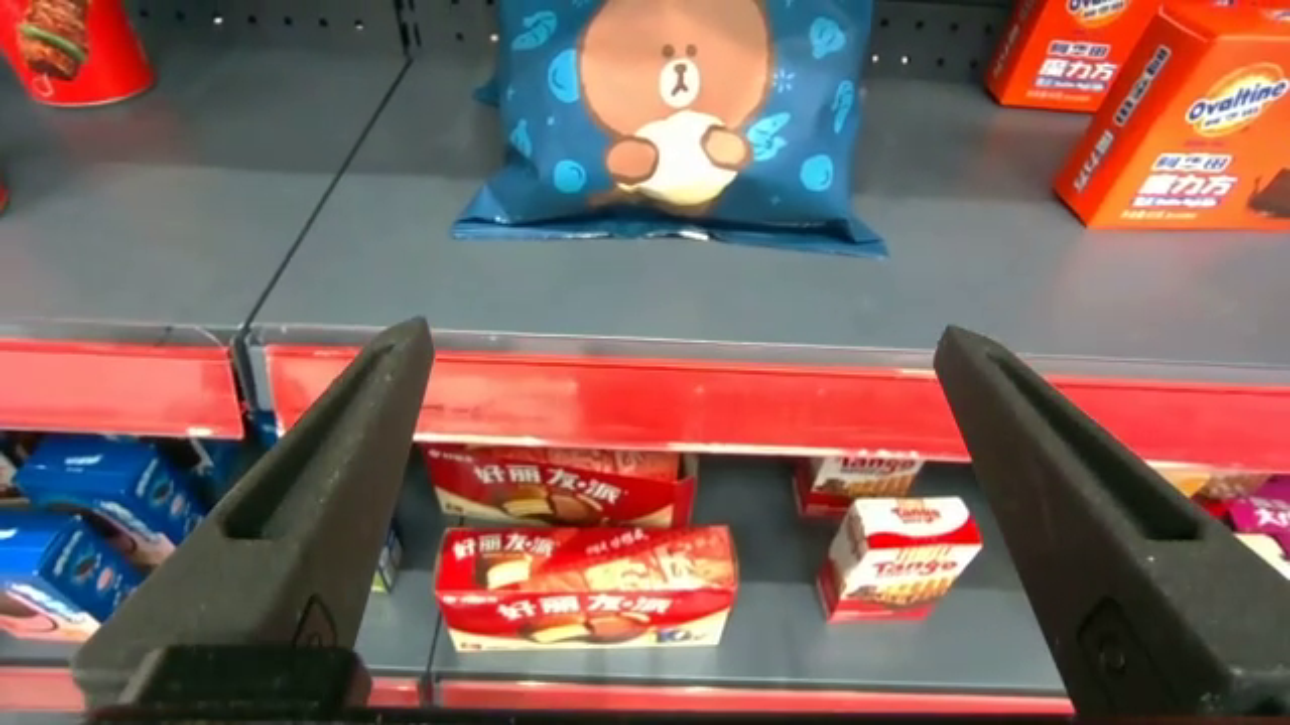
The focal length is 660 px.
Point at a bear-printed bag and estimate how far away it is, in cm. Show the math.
Pixel: (678, 101)
Opposite edges: (502, 127), (857, 127)
Size in pixels = 857 − 502 = 355 px
Real size ≈ 16.6 cm
Distance = focal length × real size ÷ size in pixels = 660 × 16.6 ÷ 355 = 30.9 cm
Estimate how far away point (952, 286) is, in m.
0.309
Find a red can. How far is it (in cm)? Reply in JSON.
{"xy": [69, 41], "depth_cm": 37.5}
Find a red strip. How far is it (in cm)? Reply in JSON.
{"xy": [553, 399], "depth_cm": 27.7}
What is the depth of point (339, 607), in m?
0.083
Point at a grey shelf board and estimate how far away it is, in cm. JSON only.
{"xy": [974, 651], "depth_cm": 59.8}
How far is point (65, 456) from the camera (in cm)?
55.0
